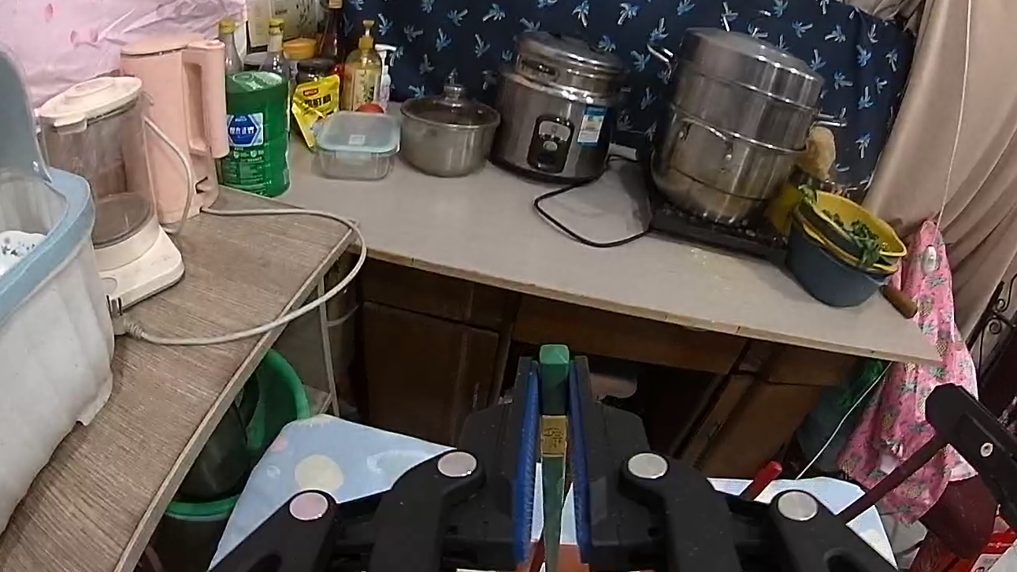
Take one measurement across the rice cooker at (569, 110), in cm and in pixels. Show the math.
Real span ~ 22.2 cm
Opposite edges: (498, 96), (614, 120)
Apparent span = sqrt((614 - 498)**2 + (120 - 96)**2) = 118 px
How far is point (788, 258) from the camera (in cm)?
84.5
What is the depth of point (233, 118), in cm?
56.9
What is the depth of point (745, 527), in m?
0.065
